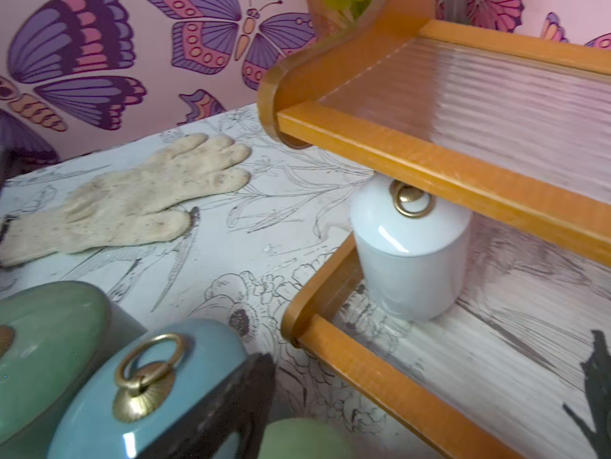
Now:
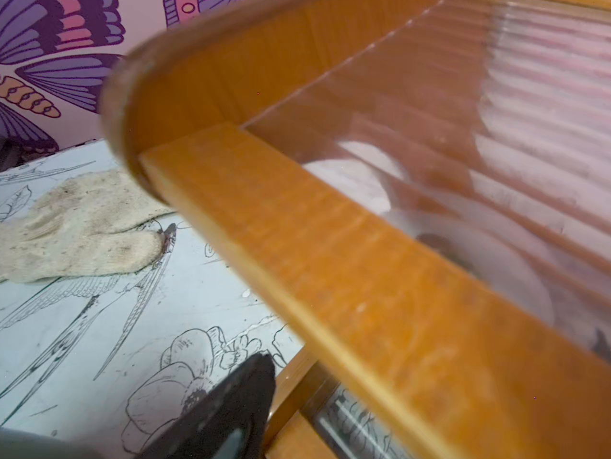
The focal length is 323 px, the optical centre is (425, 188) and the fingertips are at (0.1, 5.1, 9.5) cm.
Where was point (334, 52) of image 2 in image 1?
[352, 70]
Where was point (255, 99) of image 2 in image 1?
[319, 91]
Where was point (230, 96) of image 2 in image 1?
[310, 88]
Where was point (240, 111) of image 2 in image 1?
[313, 96]
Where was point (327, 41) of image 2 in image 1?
[350, 64]
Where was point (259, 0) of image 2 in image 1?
[325, 41]
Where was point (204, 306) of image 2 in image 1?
[233, 259]
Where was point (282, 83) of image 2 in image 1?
[330, 85]
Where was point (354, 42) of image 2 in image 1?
[362, 65]
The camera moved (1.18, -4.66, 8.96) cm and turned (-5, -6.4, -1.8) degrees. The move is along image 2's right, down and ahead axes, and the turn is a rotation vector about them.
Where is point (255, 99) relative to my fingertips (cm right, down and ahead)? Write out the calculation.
Same point in image 1: (319, 91)
Lens distortion: small
Without the rotation = (319, 91) rotated by (5, 6.4, 1.8) degrees = (359, 60)
Disparity in x = 359 − 255 = 104 px
Pixels from centre = 359 − 425 = -66 px
Depth = (focal length × move right − pixels from centre × move ahead) / disparity = (323 × 1.18 − (-66) × 8.96) / 104 = (381.14 − (-591.36)) / 104 = 972.5 / 104 = 9.4 cm
Right of the camera ≈ -4.9 cm
Down from the camera ≈ -2.4 cm
Offset = (right, down, depth) − fingertips = (-4.9, -2.4, 9.4) − (0.1, 5.1, 9.5) = (-5.0, -7.5, -0.1) cm
If I closed now, would that point be between the fingertips? no
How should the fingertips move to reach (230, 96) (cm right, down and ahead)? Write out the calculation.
Same point in image 1: (310, 88)
Lens distortion: small
Without the rotation = (310, 88) rotated by (5, 6.4, 1.8) degrees = (350, 57)
Disparity in x = 350 − 230 = 120 px
Pixels from centre = 350 − 425 = -75 px
Depth = (focal length × move right − pixels from centre × move ahead) / disparity = (323 × 1.18 − (-75) × 8.96) / 120 = (381.14 − (-672)) / 120 = 1053.14 / 120 = 8.8 cm
Right of the camera ≈ -5.3 cm
Down from the camera ≈ -2.3 cm
Offset = (right, down, depth) − fingertips = (-5.3, -2.3, 8.8) − (0.1, 5.1, 9.5) = (-5.4, -7.4, -0.7) cm
If I closed now, would that point be between the fingertips? no
